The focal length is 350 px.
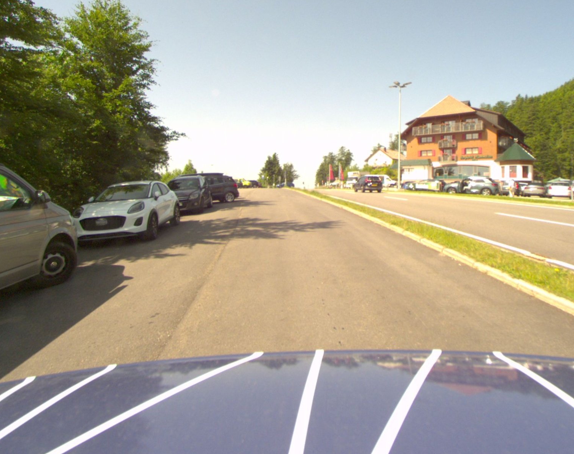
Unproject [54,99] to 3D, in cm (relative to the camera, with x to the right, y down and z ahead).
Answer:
(-843, -474, 1311)

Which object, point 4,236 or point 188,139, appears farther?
point 188,139

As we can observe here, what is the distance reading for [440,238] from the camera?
7.37 meters

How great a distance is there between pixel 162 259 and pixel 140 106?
11513 mm

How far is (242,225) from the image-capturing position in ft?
37.5

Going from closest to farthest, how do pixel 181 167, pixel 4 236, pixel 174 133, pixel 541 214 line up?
pixel 4 236 → pixel 541 214 → pixel 174 133 → pixel 181 167

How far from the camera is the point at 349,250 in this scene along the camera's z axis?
24.2 feet

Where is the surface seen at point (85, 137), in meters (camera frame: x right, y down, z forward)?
(-8.58, -3.95, 15.51)

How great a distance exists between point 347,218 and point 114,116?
35.5ft

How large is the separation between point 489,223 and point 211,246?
321 inches

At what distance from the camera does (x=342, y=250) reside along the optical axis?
749 cm

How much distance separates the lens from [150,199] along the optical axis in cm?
990

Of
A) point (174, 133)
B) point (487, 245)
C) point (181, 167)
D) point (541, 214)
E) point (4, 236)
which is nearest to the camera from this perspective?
point (4, 236)

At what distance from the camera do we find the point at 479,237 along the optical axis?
802 centimetres

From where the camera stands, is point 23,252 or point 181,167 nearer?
point 23,252

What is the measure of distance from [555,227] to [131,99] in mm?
16496

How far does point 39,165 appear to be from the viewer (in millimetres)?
10866

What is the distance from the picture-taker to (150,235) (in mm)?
9117

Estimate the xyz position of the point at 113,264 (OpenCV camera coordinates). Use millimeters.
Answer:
(-3448, 693, 7613)

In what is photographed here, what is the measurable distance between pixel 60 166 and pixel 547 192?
34858 millimetres

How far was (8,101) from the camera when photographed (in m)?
9.15

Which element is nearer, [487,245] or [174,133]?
[487,245]

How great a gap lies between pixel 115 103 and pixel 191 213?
517 cm
